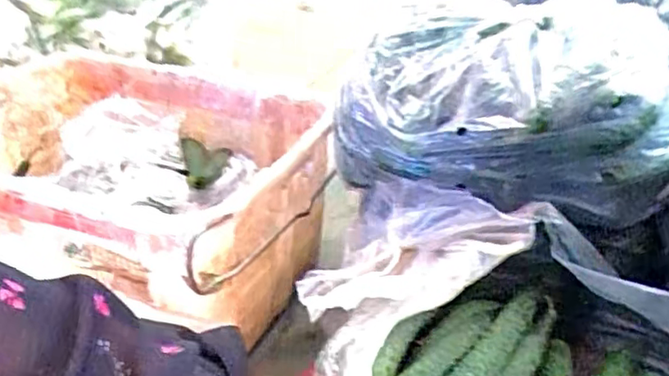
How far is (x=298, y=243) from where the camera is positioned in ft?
3.25

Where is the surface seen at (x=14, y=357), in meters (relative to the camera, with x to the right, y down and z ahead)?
(-0.115, 0.061, 0.222)

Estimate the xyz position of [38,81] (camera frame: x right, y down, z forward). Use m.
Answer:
(-0.603, -0.217, 1.286)

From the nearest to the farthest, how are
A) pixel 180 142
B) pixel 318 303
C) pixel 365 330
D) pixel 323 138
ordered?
1. pixel 365 330
2. pixel 318 303
3. pixel 323 138
4. pixel 180 142

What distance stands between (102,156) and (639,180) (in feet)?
2.97

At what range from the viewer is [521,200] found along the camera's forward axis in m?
0.77

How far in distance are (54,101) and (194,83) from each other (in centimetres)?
33.1

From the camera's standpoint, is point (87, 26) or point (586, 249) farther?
point (87, 26)

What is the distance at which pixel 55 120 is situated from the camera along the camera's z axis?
126.7cm

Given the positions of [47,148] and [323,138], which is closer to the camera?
[323,138]

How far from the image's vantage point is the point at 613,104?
68.2 cm

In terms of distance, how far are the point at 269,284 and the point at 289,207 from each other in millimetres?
144

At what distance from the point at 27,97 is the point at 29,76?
1.67 inches

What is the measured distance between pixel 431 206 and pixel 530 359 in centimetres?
22.7

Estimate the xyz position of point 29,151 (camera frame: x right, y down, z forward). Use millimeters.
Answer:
(-604, -71, 1246)

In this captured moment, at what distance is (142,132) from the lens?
1146 millimetres

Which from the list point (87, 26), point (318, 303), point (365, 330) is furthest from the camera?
point (87, 26)

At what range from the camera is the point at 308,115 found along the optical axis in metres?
1.04

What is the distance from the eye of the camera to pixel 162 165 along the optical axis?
1121 mm

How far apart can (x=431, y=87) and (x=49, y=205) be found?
21.06 inches

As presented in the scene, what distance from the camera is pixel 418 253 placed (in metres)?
0.77

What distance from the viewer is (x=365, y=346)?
64.0 centimetres

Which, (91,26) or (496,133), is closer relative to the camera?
(496,133)
